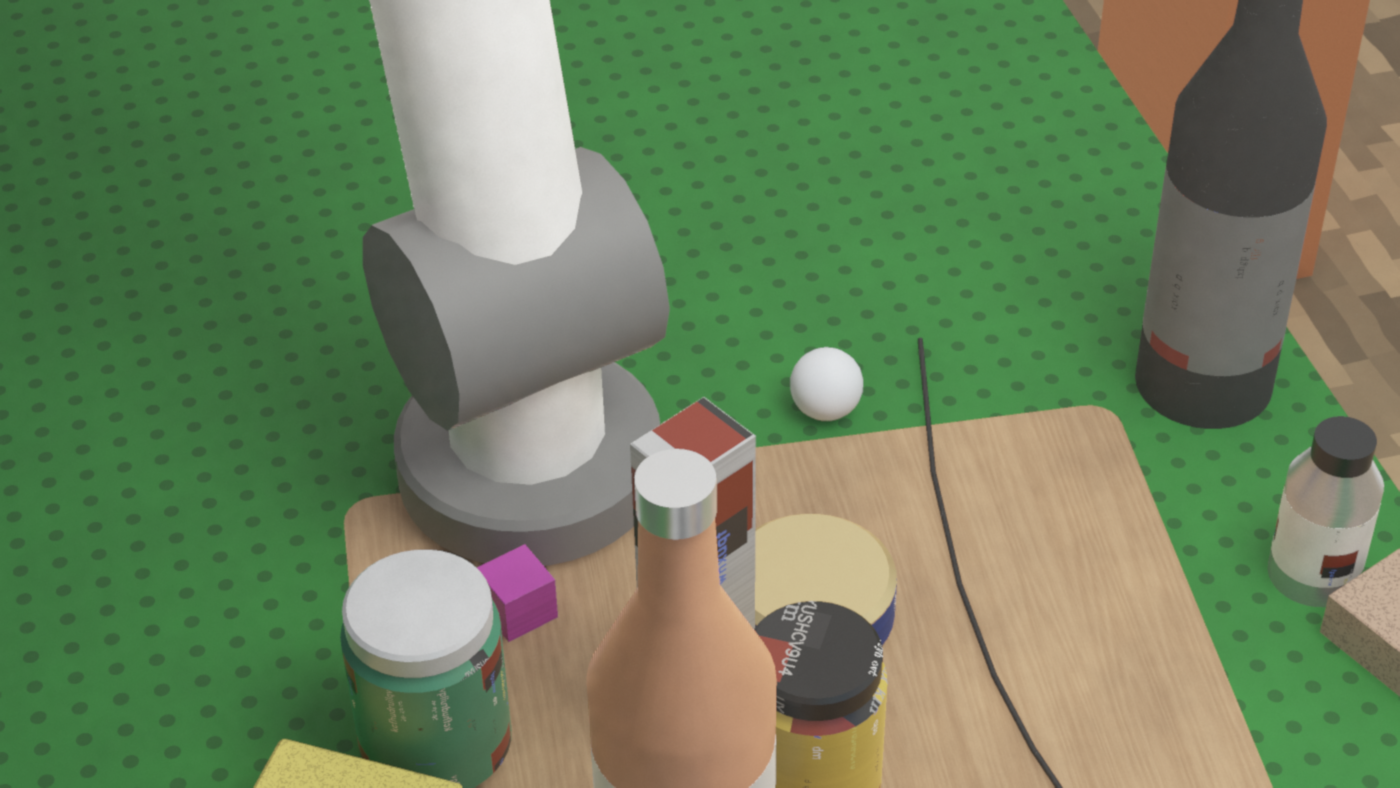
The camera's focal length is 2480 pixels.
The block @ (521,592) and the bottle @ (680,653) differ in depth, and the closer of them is the bottle.
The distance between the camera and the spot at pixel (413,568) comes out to 115 centimetres.
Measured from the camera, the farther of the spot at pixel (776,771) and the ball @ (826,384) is the ball @ (826,384).
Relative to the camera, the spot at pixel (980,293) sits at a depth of 144 centimetres.
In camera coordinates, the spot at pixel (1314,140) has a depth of 123 centimetres.
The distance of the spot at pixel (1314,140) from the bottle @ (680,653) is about 48 centimetres.
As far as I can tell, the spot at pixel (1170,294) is 131 centimetres from the camera.
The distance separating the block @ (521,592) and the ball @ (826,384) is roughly 21 centimetres.
